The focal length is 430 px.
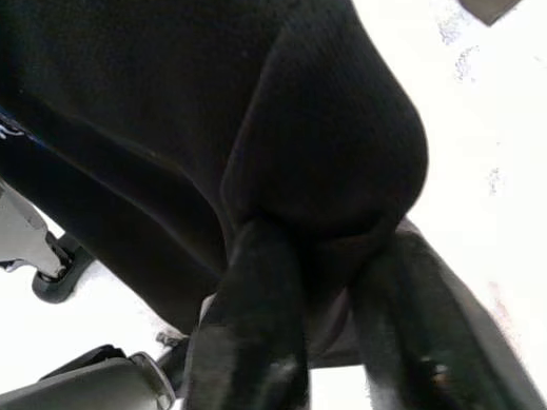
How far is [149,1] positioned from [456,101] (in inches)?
33.63

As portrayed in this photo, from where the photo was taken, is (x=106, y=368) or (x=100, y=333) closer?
(x=106, y=368)

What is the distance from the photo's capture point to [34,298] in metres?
0.736

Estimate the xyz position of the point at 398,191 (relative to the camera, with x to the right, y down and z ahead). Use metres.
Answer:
(0.019, -0.002, 0.067)

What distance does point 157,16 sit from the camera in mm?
72

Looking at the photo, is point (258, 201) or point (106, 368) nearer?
point (258, 201)

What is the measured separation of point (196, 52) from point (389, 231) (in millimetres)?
44

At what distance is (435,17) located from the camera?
867 millimetres

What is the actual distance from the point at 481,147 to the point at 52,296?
0.814 m

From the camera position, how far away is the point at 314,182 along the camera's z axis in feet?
0.236

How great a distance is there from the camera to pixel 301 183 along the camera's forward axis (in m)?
0.073

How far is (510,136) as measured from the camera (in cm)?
80.7

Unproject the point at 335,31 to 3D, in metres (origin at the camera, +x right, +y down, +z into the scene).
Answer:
(0.009, -0.024, 0.060)

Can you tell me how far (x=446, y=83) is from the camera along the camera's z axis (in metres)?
0.832

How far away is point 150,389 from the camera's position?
0.373m

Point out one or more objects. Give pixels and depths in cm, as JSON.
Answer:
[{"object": "black garment", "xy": [323, 150], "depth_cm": 6.8}]

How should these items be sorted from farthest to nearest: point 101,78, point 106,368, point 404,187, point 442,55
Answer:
1. point 442,55
2. point 106,368
3. point 101,78
4. point 404,187
